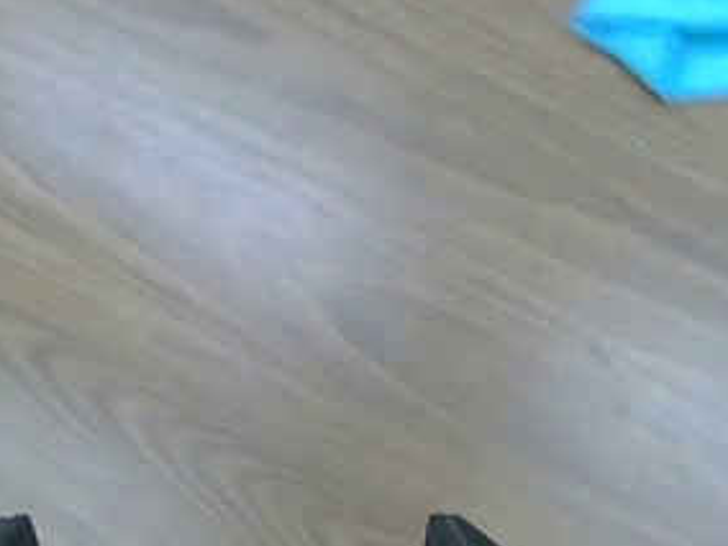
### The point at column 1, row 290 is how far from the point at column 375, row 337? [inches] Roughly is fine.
5 in

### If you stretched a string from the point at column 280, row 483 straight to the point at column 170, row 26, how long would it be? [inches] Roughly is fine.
6 in

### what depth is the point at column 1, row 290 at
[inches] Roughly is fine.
14 in

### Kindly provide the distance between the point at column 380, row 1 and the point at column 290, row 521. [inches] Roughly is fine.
7 in

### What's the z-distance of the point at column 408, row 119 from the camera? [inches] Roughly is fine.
14 in

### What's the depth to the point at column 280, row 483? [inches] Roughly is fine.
13 in

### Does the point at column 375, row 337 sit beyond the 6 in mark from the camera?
yes

